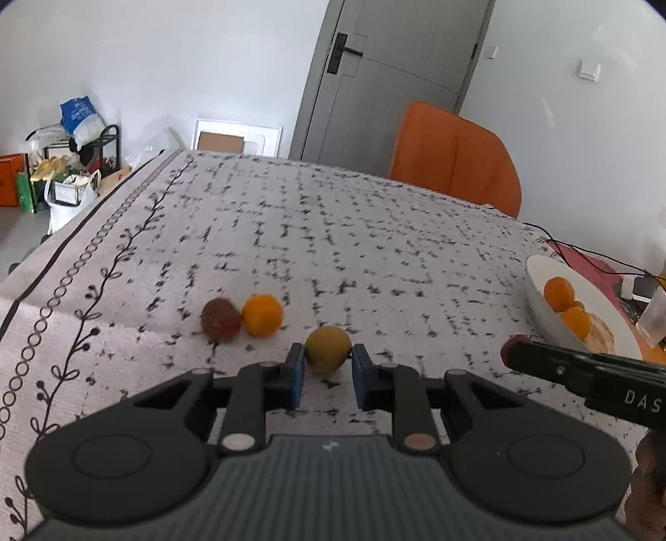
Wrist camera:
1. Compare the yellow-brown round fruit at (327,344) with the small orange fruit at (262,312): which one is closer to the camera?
the yellow-brown round fruit
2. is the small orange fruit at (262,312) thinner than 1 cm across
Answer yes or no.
no
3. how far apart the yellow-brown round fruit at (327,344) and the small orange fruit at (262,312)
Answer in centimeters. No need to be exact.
~5 cm
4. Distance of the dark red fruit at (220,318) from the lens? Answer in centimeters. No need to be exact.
~16 cm
